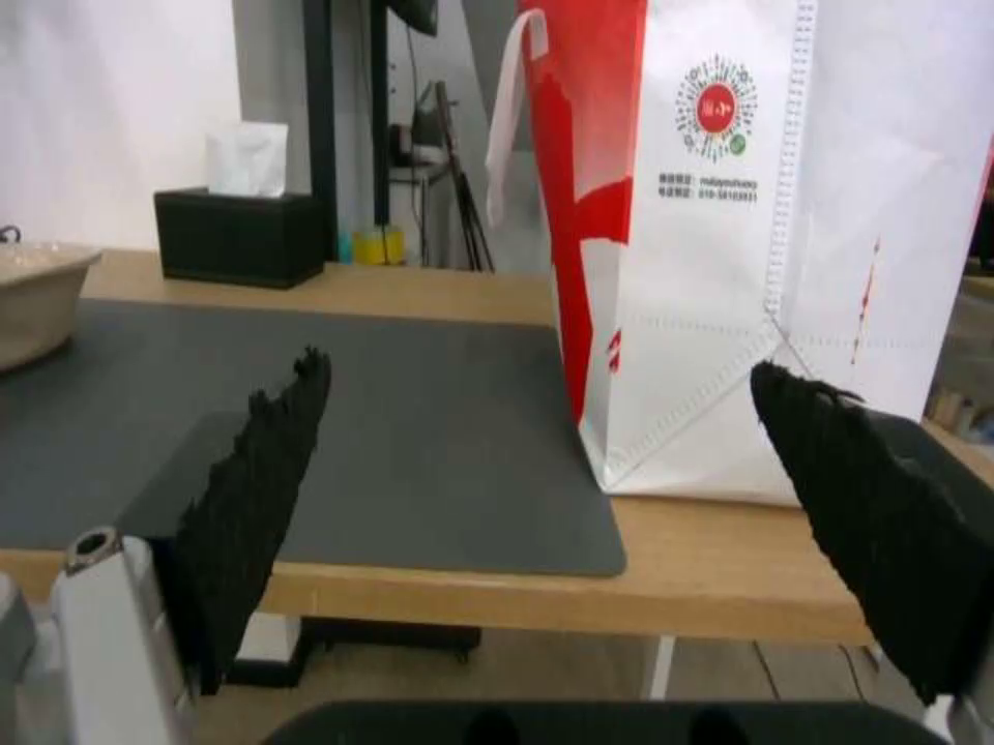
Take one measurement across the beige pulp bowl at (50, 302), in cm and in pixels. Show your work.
Actual size ≈ 11.2 cm
Opposite edges: (50, 243), (50, 353)
Size in pixels = 353 - 243 = 110 px
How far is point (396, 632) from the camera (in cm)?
127.8
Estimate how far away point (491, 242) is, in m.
3.137
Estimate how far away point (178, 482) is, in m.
0.080
